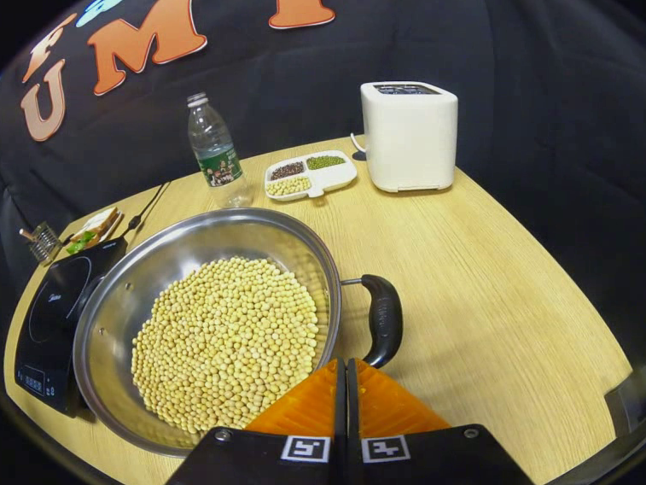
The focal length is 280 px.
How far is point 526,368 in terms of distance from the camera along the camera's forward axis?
16.2 centimetres

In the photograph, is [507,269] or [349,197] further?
[349,197]

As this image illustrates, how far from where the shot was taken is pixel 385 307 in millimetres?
165

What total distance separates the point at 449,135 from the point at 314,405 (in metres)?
0.369

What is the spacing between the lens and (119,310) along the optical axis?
0.817 feet

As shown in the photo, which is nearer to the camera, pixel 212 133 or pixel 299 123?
pixel 212 133

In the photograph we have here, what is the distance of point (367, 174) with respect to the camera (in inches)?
18.03

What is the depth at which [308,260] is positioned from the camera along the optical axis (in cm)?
25.6

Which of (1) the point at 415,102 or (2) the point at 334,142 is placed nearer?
(1) the point at 415,102

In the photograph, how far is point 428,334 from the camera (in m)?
0.217

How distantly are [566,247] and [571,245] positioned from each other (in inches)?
0.82

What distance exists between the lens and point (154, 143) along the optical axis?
1.992 feet

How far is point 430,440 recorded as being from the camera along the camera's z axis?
0.058 meters

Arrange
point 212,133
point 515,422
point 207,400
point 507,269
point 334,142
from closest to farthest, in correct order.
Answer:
1. point 515,422
2. point 207,400
3. point 507,269
4. point 212,133
5. point 334,142

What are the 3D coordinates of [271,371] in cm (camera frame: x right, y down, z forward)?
(-4.6, 12.4, 20.7)

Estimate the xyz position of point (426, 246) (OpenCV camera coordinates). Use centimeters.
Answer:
(12.0, 0.5, 30.2)

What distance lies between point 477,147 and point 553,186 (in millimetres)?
286

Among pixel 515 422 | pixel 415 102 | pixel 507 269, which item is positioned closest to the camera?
pixel 515 422

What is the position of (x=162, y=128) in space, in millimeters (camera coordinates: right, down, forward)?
(-441, -347, 586)

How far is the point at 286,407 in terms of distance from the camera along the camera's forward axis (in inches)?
3.58

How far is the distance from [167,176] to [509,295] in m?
0.835

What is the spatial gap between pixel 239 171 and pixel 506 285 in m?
0.410

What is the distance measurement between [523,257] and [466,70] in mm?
675
